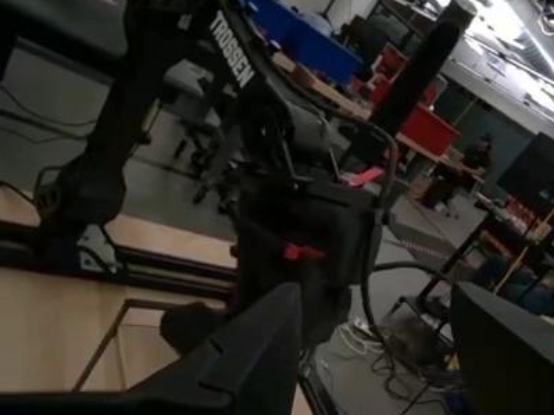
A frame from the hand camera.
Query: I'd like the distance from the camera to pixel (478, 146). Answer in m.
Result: approx. 5.19 metres
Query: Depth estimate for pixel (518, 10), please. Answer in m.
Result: approx. 5.03 metres
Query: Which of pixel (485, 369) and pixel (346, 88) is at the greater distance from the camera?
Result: pixel (346, 88)
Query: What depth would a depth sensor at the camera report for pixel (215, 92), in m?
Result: approx. 2.99 metres
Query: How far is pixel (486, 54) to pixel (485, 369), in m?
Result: approx. 6.27 metres
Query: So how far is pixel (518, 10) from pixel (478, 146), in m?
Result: approx. 1.65 metres
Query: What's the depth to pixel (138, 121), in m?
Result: approx. 0.59 metres
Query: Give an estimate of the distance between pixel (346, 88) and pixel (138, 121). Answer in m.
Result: approx. 2.40 metres
